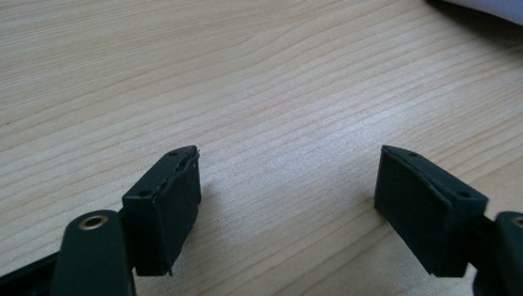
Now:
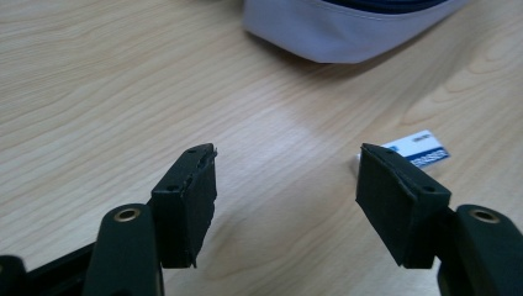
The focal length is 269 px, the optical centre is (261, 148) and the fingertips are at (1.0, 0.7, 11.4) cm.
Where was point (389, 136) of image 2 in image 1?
out of view
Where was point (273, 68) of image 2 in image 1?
[462, 38]
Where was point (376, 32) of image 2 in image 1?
out of view
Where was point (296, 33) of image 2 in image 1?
out of view
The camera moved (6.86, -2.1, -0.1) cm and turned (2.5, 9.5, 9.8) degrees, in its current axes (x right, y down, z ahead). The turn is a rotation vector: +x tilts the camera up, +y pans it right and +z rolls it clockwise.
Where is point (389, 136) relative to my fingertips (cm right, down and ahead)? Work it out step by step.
In image 1: out of view, so can't triangulate
Estimated depth ≈ 14.6 cm
Right of the camera = (x − centre x) × depth ÷ focal length = (389 − 261) × 14.6 ÷ 269 = 6.9 cm
Down from the camera = (y − centre y) × depth ÷ focal length = (136 − 148) × 14.6 ÷ 269 = -0.7 cm
Offset = (right, down, depth) − fingertips = (6.9, -0.7, 14.6) − (1.0, 0.7, 11.4) = (5.9, -1.4, 3.2) cm
If I closed now, would that point be between the fingertips? no
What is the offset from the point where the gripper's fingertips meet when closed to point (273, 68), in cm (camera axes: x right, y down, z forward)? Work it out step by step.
In image 1: (462, 38)
Lens distortion: small
With the camera's turn undone = (462, 38) rotated by (-2.5, -9.5, -9.8) degrees = (380, 36)
Shift in x = 380 − 273 = 107 px
Pixels from centre = 380 − 261 = 119 px
Depth = (focal length × move right − pixels from centre × move ahead) ÷ shift = (269 × 6.86 − 119 × (-0.1)) ÷ 107 = (1845.34 − (-11.9)) ÷ 107 = 1857.24 ÷ 107 = 17.4 cm
Right of the camera = (x − centre x) × depth ÷ focal length = (273 − 261) × 17.4 ÷ 269 = 0.8 cm
Down from the camera = (y − centre y) × depth ÷ focal length = (68 − 148) × 17.4 ÷ 269 = -5.2 cm
Offset = (right, down, depth) − fingertips = (0.8, -5.2, 17.4) − (1.0, 0.7, 11.4) = (-0.2, -5.9, 6.0) cm
If I closed now, would that point be between the fingertips? no
